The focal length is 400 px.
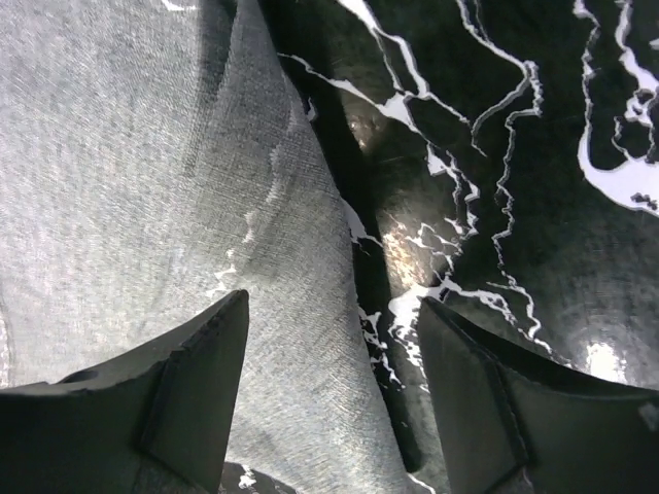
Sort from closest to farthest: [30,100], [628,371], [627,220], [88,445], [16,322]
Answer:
[88,445], [627,220], [628,371], [30,100], [16,322]

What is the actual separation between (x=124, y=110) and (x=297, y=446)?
174mm

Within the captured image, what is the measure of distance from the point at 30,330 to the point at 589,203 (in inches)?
14.39

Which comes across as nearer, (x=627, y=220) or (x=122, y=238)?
(x=627, y=220)

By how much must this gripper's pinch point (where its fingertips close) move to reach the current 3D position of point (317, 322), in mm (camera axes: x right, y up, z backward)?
(-5, -9, -11)

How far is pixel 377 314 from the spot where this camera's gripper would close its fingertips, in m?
0.024

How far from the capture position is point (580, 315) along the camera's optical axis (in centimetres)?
12.9

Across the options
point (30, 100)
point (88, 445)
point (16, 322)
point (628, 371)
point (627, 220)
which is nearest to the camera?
point (88, 445)

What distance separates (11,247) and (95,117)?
0.141 m

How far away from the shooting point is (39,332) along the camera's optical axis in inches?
11.81

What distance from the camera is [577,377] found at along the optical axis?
7.6 cm

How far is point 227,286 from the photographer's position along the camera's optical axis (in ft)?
0.595

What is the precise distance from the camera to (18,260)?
25.4cm

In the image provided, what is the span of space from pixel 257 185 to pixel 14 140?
142mm

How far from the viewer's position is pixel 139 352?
0.092m

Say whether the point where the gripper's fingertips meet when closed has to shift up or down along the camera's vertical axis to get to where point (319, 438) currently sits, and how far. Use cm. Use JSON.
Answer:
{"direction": "down", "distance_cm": 7.0}

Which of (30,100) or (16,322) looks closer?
(30,100)

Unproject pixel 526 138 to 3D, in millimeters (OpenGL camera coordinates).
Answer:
(53, 31, -110)

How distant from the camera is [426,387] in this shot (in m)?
0.172

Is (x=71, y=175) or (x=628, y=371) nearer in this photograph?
(x=628, y=371)

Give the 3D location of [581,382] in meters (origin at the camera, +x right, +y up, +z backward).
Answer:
(0.045, -0.024, -0.072)

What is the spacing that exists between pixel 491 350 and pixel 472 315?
55 mm

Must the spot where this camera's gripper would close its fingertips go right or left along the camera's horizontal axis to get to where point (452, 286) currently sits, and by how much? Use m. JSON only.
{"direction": "right", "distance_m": 0.044}

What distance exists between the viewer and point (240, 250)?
0.164m

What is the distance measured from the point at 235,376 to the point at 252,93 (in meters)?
0.091

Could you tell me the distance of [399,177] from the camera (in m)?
0.130

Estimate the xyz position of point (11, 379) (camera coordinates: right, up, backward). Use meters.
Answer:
(-0.305, -0.121, -0.378)
